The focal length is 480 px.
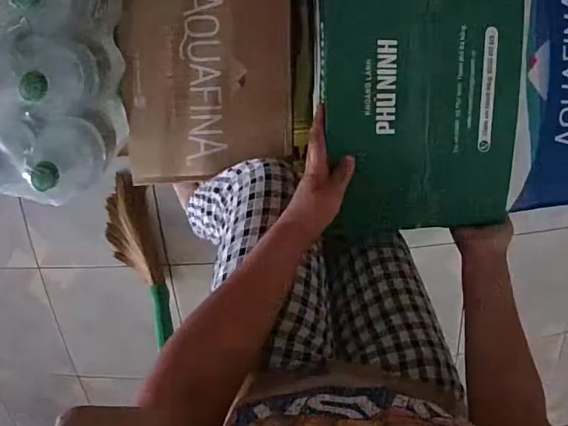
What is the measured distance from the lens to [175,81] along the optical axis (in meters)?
0.71

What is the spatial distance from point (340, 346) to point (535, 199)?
0.41 m

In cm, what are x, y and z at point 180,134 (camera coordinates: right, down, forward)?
(-16.9, -12.4, 75.0)

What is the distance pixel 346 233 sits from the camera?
0.62 m

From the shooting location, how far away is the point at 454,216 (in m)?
0.59

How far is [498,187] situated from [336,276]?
9.65 inches

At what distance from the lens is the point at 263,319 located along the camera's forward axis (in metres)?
0.47

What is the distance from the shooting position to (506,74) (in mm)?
520

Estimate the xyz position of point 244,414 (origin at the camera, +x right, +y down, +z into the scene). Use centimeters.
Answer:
(-2.9, 14.0, 30.9)

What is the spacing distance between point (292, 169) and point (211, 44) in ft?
0.81

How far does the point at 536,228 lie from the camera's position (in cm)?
124.5

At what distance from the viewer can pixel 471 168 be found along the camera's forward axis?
563mm

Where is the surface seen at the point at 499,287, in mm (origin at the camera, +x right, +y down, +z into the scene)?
(256, 94, 525)

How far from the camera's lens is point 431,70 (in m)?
0.52

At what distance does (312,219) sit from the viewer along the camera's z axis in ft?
1.76

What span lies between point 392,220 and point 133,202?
72.1 cm
